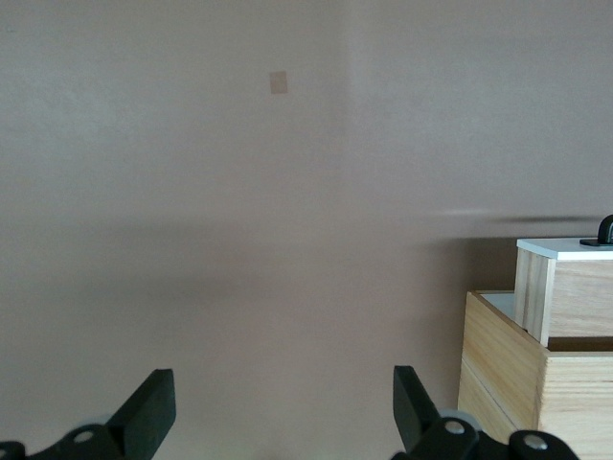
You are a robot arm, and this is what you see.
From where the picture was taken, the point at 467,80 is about 52.1 centimetres away.
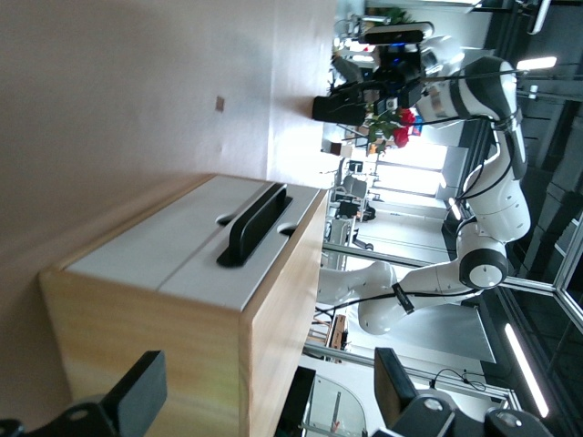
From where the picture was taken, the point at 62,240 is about 33.9 centimetres away.
